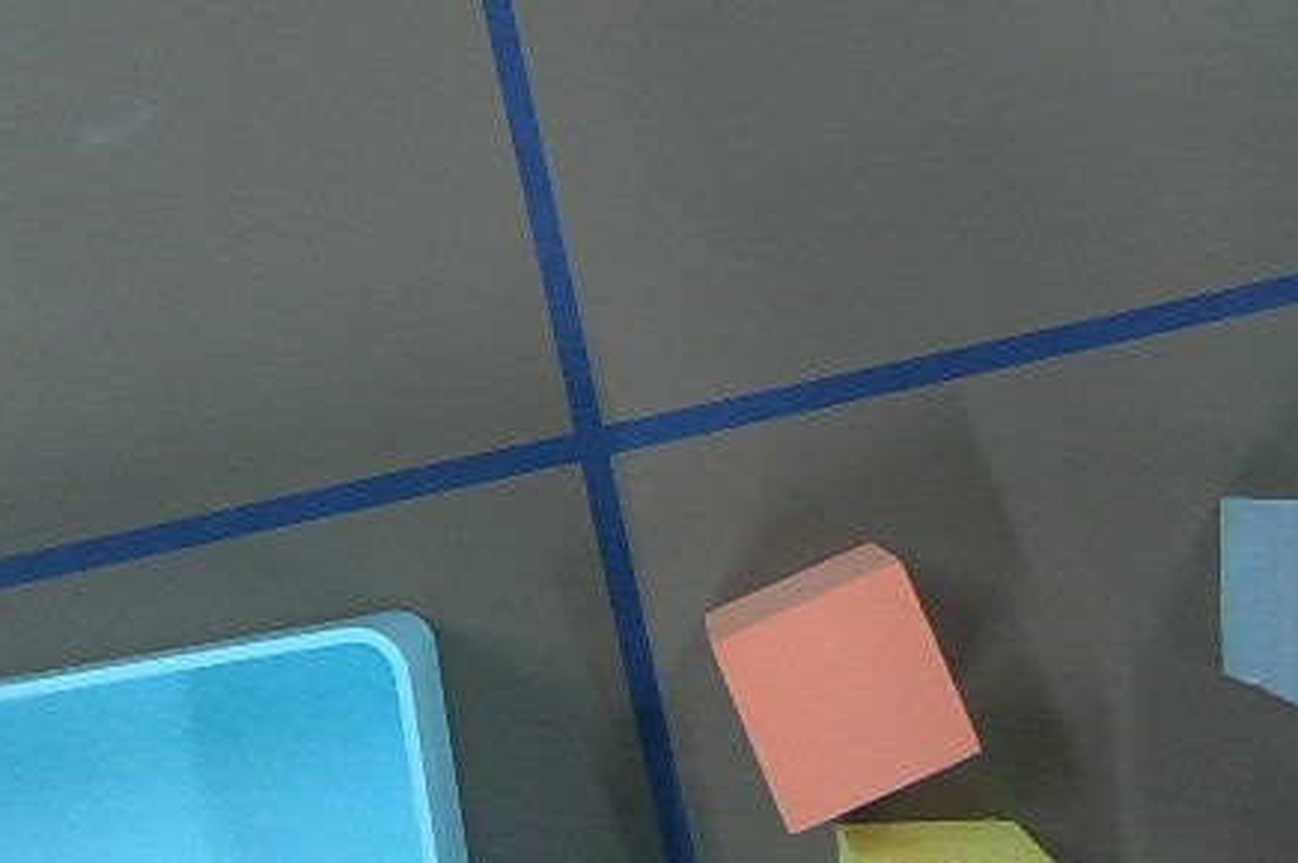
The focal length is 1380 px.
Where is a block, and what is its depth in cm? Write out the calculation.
Position in the image: (829, 656)
Endpoints: (745, 725), (937, 643)
Apparent size = √((937 − 745)² + (725 − 643)²) = 209 px
Real size ≈ 6.2 cm
Depth = focal length × real size / apparent size = 1380 × 6.2 / 209 = 40.9 cm
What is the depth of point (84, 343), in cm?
47.9
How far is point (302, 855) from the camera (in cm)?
46.1
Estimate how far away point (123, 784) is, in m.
0.464
